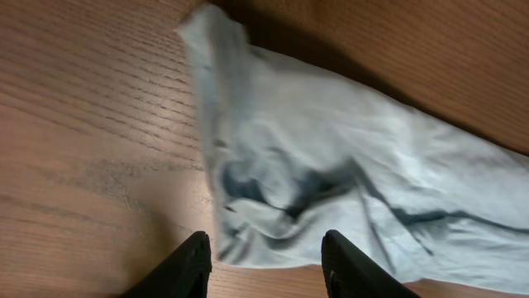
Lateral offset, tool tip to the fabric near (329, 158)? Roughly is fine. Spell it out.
five centimetres to the right
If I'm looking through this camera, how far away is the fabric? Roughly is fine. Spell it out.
twenty centimetres
